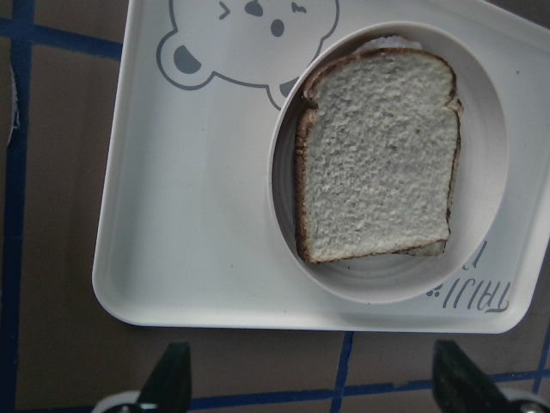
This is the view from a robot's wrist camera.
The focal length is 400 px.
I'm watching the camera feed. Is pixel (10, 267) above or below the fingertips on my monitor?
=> In the photo, pixel (10, 267) is above the fingertips.
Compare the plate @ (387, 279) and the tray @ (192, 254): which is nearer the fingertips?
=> The nearer one: the tray.
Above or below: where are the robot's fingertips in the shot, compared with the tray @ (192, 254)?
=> In the shot, the robot's fingertips are below the tray @ (192, 254).
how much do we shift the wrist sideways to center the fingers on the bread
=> For the bread: 0.051 m right.
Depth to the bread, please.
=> Maybe 0.257 m.
